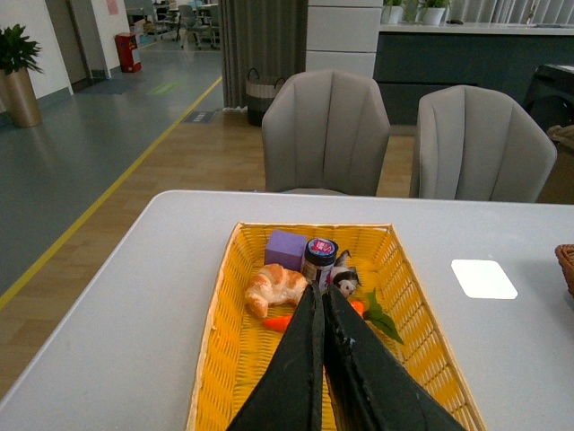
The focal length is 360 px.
* **shallower of the surface at <461, 273> and the surface at <471, 120>:** surface at <461, 273>
* **shallower of the surface at <492, 330> and the surface at <548, 171>:** surface at <492, 330>
* **shallower of the surface at <208, 327> and the surface at <534, 142>:** surface at <208, 327>
* **the surface at <426, 146> camera range (inches):** 42.5
* **Distance (the surface at <461, 273>, the surface at <426, 146>) (inches):** 22.0
